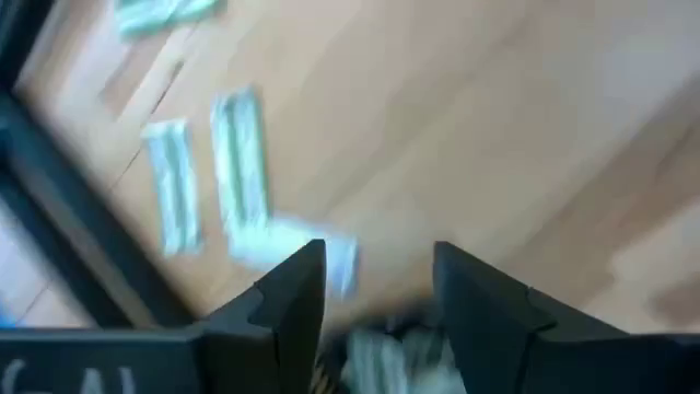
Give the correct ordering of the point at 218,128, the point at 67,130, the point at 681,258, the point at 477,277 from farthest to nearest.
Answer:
the point at 67,130
the point at 218,128
the point at 681,258
the point at 477,277

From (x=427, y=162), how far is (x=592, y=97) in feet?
0.273

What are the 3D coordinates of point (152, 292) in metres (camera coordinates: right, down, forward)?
(-0.147, 0.068, 0.259)

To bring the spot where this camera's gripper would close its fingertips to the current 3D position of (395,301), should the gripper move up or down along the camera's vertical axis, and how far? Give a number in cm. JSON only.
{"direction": "down", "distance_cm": 4.2}

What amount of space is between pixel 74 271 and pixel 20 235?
2.97 inches

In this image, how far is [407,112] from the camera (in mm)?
196

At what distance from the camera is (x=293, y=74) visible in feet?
0.708

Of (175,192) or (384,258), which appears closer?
(384,258)

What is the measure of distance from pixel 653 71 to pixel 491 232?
0.334 feet

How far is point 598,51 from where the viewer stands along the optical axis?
0.536 feet

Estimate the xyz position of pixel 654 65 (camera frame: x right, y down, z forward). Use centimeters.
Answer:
(13.5, -6.0, 15.7)

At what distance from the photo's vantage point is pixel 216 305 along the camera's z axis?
0.261m

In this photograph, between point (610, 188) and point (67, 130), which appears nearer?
point (610, 188)

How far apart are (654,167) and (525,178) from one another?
55 millimetres

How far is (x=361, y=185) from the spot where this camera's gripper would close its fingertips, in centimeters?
10.5

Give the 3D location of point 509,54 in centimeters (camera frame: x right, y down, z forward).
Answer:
(7.8, -7.3, 17.6)

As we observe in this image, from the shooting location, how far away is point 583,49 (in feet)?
0.542

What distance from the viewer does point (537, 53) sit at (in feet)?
0.563

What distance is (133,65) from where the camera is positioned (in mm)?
256

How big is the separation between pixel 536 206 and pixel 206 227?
8.38 inches

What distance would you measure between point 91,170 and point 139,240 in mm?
73

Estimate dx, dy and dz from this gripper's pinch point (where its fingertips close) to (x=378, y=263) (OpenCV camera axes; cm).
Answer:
(0.6, 1.9, 10.4)

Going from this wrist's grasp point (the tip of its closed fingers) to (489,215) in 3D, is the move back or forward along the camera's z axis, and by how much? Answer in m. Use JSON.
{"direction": "forward", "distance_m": 0.079}

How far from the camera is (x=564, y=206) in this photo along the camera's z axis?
0.578 feet

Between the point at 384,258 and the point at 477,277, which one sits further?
the point at 384,258

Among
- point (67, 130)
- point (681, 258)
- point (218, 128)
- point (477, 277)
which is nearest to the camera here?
point (477, 277)

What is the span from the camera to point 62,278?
291mm
